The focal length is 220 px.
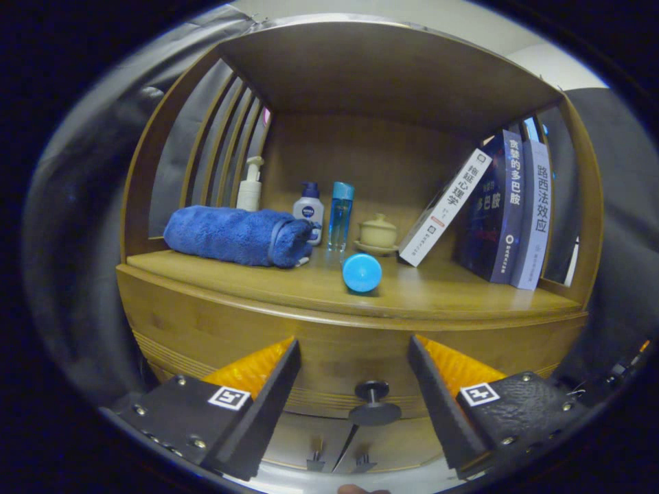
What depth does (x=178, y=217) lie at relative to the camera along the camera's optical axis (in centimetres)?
22.3

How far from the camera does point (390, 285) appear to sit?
21.0 centimetres

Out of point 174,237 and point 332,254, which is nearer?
point 174,237

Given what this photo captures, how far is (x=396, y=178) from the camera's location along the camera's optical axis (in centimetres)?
47.1

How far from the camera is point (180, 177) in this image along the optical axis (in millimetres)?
476

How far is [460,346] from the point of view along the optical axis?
0.440ft

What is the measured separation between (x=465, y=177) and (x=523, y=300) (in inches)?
9.00

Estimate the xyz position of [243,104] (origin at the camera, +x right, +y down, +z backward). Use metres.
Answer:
(-0.187, -0.331, -0.342)

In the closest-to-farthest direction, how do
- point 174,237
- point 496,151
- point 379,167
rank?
point 174,237 < point 496,151 < point 379,167

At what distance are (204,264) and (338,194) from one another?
0.888 ft

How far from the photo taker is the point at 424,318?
147mm

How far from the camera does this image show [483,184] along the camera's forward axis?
0.313 metres

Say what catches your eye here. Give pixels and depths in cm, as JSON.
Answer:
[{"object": "small lidded cup", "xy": [378, 233], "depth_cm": 38.5}, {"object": "small white bottle", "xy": [309, 209], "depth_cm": 42.4}, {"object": "tall blue bottle", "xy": [341, 214], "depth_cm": 40.6}, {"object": "white pump bottle", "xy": [249, 185], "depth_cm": 40.2}, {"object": "rolled blue towel", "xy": [234, 237], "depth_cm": 21.6}]

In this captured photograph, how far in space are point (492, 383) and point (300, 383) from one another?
0.459 feet

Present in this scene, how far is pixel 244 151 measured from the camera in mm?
398

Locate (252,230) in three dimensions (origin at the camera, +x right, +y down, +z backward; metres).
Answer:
(-0.079, -0.019, -0.219)

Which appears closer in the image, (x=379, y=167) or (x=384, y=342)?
(x=384, y=342)

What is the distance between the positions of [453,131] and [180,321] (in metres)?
0.650
